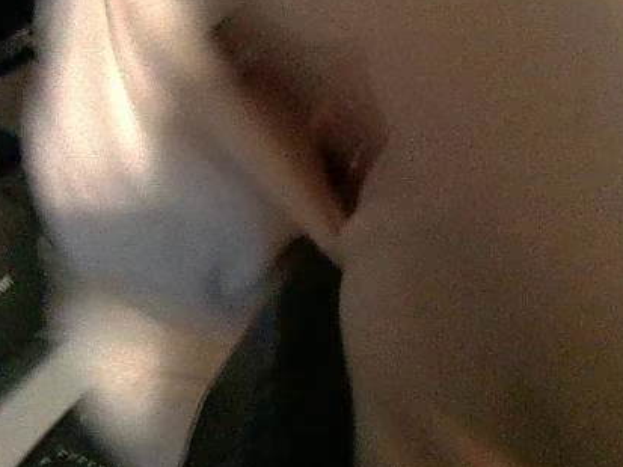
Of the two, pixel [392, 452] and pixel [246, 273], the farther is pixel [246, 273].
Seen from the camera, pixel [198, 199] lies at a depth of 9.0 cm.
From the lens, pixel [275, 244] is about 8.4 cm away.
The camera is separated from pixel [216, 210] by 8.8 cm.
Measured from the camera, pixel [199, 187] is 8.8 cm away.
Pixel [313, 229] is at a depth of 7.6 cm.
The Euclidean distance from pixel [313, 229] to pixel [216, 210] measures 1.8 cm.
